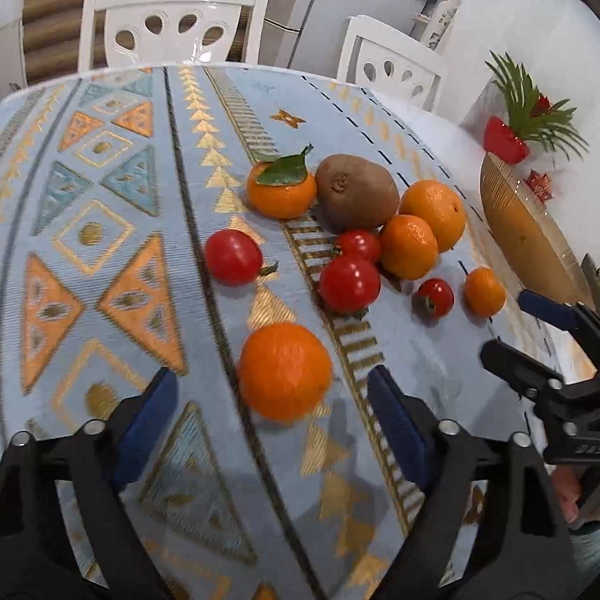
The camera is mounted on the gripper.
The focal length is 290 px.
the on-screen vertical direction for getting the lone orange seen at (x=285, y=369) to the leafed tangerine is up
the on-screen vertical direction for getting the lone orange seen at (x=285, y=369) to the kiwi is up
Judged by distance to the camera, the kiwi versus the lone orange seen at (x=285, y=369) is farther.
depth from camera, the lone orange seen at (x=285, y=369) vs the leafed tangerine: closer
